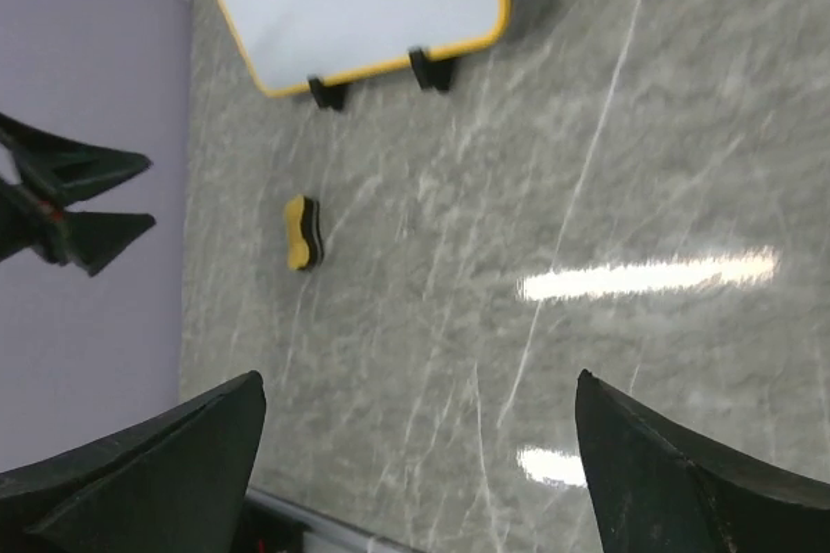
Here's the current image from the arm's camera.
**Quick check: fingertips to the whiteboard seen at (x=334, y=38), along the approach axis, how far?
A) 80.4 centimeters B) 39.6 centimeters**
B

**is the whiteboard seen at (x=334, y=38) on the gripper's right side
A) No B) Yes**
A

